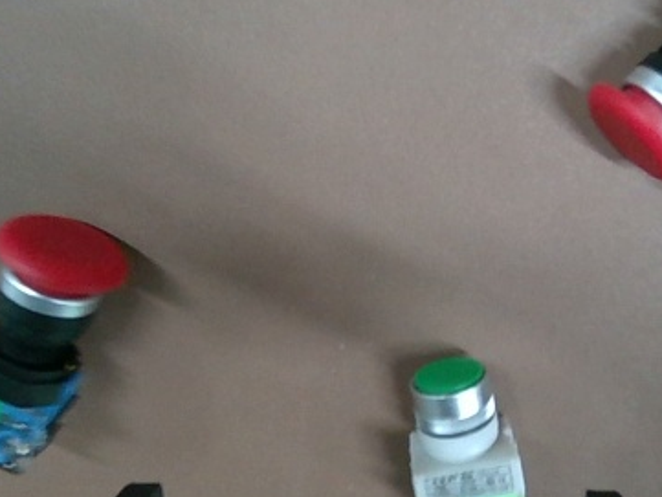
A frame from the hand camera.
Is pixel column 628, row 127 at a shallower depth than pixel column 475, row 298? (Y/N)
Y

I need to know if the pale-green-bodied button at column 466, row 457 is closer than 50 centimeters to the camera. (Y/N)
Y

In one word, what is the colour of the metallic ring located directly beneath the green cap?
Silver

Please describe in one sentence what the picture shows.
The picture shows two push buttons with red mushroom-shaped caps and one push button with a green cap and a whitish body, all lying on a plain brownish surface, with dark tips visible at the bottom edge.

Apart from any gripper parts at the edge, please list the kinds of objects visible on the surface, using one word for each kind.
Buttons

